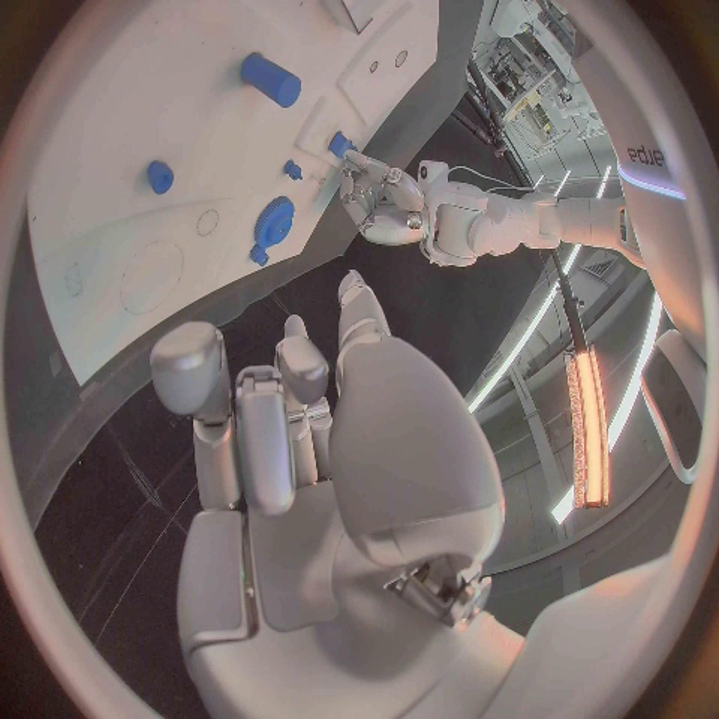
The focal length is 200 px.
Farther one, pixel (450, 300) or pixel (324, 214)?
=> Measured from the camera, the farther of pixel (450, 300) and pixel (324, 214) is pixel (450, 300).
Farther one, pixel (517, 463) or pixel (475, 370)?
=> Measured from the camera, the farther of pixel (517, 463) and pixel (475, 370) is pixel (517, 463).
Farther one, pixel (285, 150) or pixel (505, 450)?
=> Measured from the camera, the farther of pixel (285, 150) and pixel (505, 450) is pixel (505, 450).
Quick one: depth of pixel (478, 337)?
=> Pixel (478, 337) is at a depth of 112.7 cm.
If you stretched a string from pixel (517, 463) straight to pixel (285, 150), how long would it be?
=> The direct distance between pixel (517, 463) and pixel (285, 150) works out to 316.8 cm.
